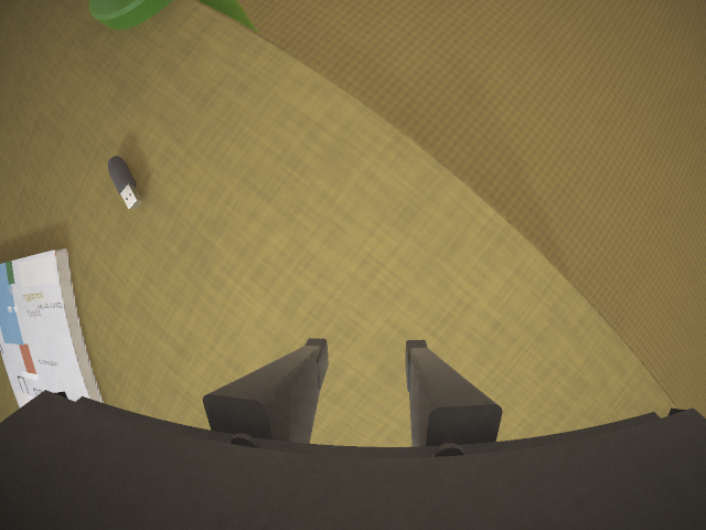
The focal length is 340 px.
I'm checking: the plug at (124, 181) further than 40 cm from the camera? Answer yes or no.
No.

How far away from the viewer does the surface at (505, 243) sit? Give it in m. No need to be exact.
Its depth is about 0.16 m.

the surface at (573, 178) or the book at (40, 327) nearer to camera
the book at (40, 327)

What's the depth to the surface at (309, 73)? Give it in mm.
About 158 mm from the camera.

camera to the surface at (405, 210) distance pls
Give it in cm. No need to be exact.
16 cm or so.

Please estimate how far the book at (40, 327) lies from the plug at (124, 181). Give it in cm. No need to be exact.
Best guess: 14 cm.

